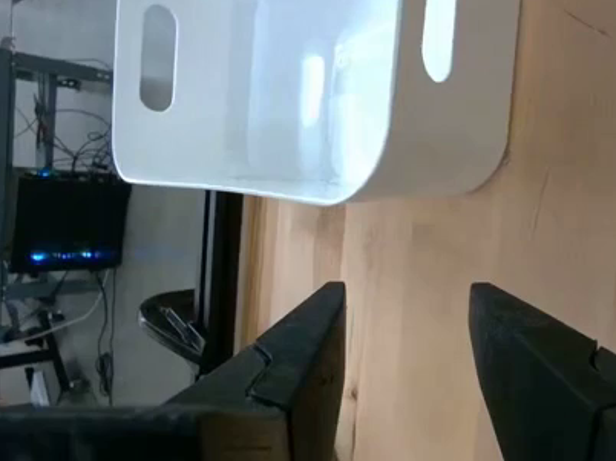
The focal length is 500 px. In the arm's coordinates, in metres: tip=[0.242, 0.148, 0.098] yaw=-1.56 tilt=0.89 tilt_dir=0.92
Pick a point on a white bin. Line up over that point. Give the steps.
White bin: pixel (325, 100)
Going straight down, the gripper lands at: (585, 308)
Offset right in the image ≈ -0.122 m
Offset up in the image ≈ 0.109 m
Image right, in the arm's axes = (cos(yaw), sin(yaw)) = (cos(-1.56), sin(-1.56)) = (0.011, -1.000)
Image up, in the arm's axes = (-sin(yaw), cos(yaw)) = (1.000, 0.011)
Move = offset right × image right + offset up × image up = -0.122 × (0.011, -1.000) + 0.109 × (1.000, 0.011) = (0.108, 0.123) m
Goal = tip + move = (0.242, 0.148) + (0.108, 0.123) = (0.350, 0.271) m
Length of the move = √(0.108² + 0.123²) = 0.164 m
Lined up to begin with (within 0.02 m)? 0.164 ≥ 0.02, so no
